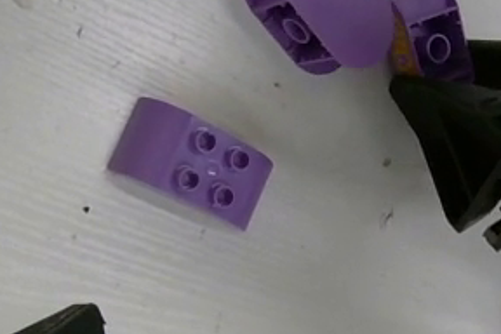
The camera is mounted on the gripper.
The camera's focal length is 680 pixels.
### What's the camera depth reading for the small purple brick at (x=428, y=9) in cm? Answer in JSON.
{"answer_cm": 30.5}

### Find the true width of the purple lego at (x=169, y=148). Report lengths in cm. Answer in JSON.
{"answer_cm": 3.2}

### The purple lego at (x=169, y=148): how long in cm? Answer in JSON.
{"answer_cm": 5.9}

